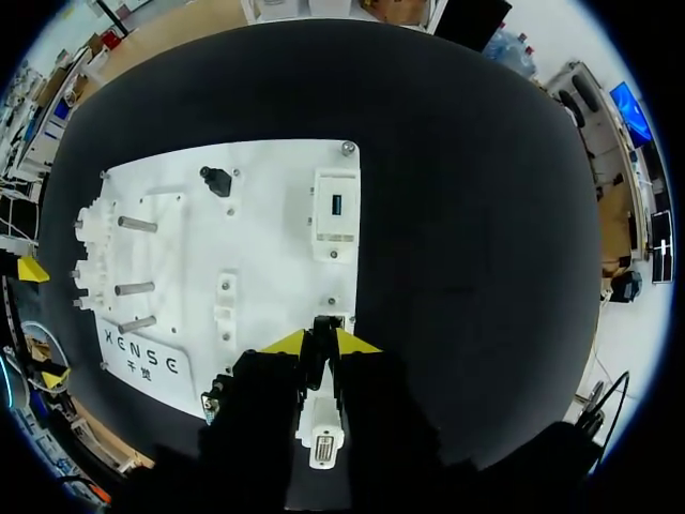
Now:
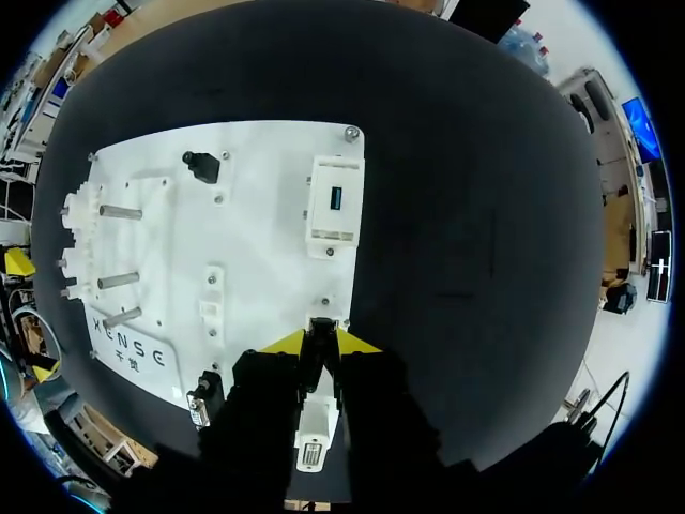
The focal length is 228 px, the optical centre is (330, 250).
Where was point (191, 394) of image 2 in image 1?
[205, 395]
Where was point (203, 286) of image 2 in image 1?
[217, 292]
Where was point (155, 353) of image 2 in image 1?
[169, 361]
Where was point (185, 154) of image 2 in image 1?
[202, 169]
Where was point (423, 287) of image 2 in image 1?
[423, 284]
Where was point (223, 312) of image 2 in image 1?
[236, 316]
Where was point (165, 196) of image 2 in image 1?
[179, 210]
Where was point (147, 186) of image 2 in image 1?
[161, 201]
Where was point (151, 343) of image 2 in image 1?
[164, 350]
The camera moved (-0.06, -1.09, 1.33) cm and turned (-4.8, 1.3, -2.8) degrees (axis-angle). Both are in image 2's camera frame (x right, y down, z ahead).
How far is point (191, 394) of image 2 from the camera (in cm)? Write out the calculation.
Match in image 1: (205, 395)
Lens distortion: too large to triangulate
Estimated depth ≈ 10.6 cm
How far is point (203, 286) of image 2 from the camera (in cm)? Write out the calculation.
Match in image 1: (217, 292)
Lens distortion: too large to triangulate
Estimated depth ≈ 13.9 cm
